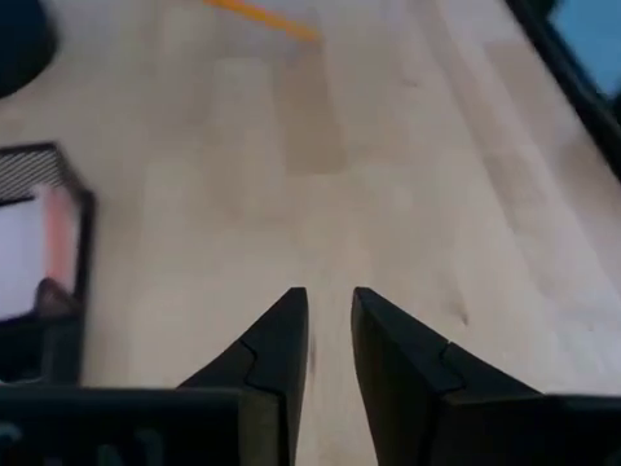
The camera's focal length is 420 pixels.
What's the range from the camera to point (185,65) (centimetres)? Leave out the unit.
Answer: 33.9
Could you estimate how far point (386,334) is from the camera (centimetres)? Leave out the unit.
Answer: 7.9
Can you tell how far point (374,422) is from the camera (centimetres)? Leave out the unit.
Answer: 8.6
